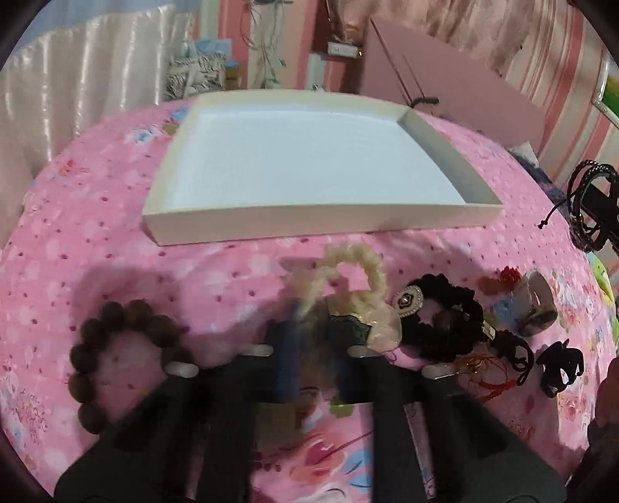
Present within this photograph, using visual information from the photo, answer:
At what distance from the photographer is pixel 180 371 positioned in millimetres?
64

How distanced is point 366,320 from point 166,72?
2.310 feet

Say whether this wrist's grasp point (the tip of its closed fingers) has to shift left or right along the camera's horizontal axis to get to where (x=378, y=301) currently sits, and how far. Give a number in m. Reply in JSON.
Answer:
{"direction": "right", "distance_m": 0.040}

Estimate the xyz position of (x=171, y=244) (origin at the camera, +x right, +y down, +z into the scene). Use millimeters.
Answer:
(-97, -2, 149)

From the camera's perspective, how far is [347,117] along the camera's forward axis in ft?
1.041

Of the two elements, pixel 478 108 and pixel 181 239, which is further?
pixel 478 108

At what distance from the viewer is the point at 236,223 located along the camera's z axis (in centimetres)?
14.7

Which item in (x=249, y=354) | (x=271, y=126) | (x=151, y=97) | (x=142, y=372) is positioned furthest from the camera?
(x=151, y=97)

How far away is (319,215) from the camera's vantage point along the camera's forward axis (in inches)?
6.15

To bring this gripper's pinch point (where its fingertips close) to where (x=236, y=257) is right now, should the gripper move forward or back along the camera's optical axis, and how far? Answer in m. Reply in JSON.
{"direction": "forward", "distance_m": 0.024}

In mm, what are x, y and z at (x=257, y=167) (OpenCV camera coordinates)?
(-49, -76, 215)

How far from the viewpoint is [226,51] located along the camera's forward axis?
75.4cm

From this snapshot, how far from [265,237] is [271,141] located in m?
0.140

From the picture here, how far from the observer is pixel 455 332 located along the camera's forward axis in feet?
0.407

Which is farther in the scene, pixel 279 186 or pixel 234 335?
pixel 279 186

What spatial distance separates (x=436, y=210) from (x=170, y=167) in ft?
0.732

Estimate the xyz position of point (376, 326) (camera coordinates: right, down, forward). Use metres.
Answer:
(0.038, 0.044, 0.126)

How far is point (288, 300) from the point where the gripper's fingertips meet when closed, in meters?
0.017

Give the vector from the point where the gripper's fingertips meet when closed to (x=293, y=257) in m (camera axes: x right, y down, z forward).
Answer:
(-0.010, -0.028, 0.030)

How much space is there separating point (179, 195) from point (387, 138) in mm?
272

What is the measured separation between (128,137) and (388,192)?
32.5cm

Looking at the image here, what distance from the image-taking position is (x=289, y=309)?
13.8cm

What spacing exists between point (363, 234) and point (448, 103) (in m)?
1.390

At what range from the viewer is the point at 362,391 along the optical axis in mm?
67

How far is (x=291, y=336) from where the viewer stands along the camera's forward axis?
0.091 meters

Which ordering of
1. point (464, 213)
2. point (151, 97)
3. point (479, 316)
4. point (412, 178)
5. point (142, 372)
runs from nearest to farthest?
point (142, 372), point (479, 316), point (464, 213), point (412, 178), point (151, 97)
